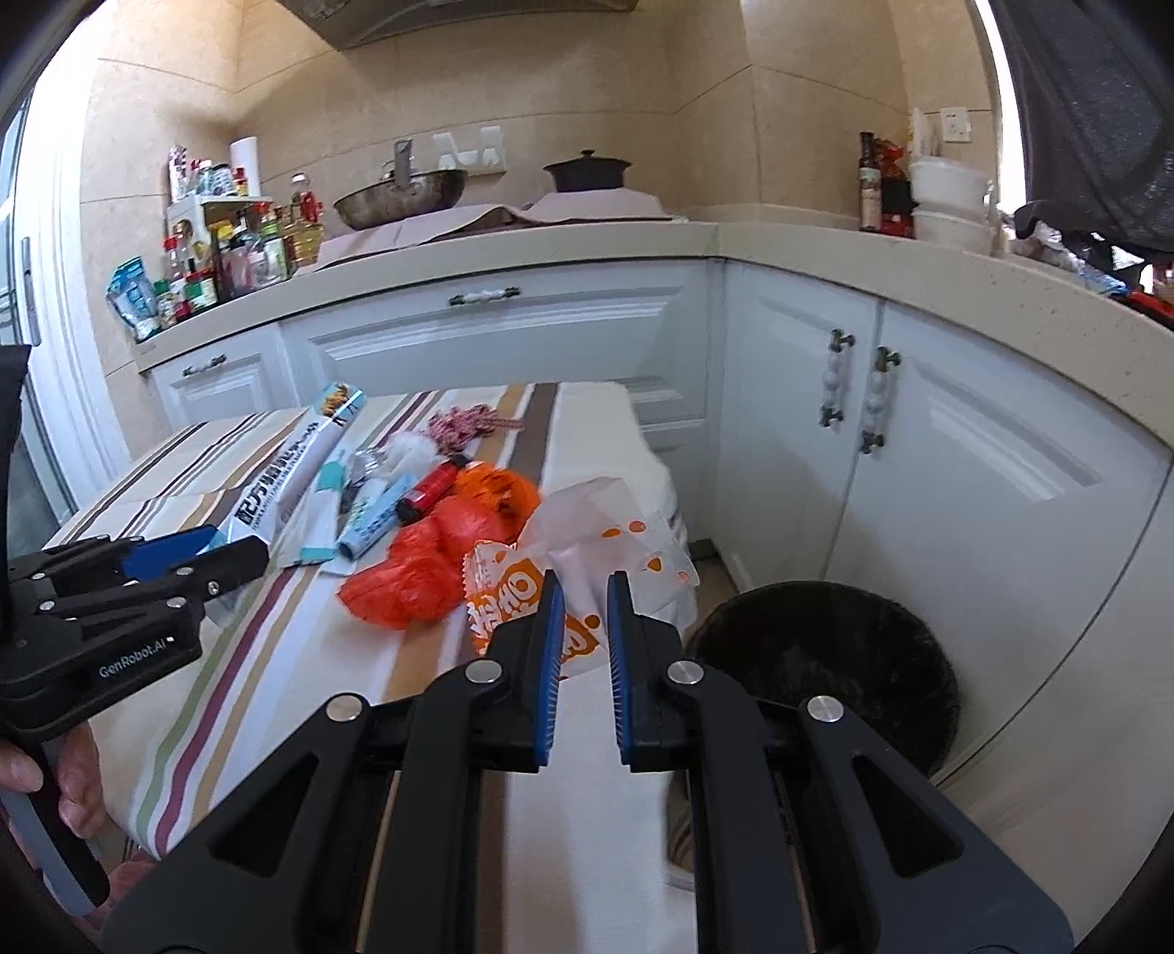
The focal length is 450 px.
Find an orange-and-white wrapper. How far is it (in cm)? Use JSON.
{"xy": [588, 531], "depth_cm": 13.4}
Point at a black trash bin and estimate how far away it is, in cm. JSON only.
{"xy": [797, 641], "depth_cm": 44.1}
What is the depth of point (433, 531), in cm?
21.3
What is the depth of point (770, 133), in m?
0.643
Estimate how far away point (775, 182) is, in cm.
69.8
